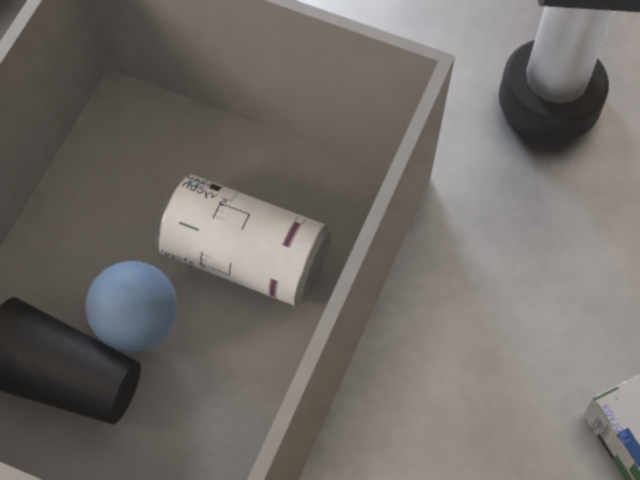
The distance from the camera to the ball at pixel (131, 306) is 935 millimetres.
The range from the camera to the spot at (551, 402) is 999 millimetres.
The spot at (57, 460) sits 962 millimetres from the camera.
From the viewpoint of this photo, the can at pixel (242, 239) is 982 millimetres away.
The camera sees the cup at pixel (62, 365) at a depth of 931 millimetres.
In this image, the depth of the spot at (482, 246) is roughly 1060 millimetres.
Measured point to point, the can at pixel (242, 239) and the ball at pixel (131, 306) are 101 millimetres apart.
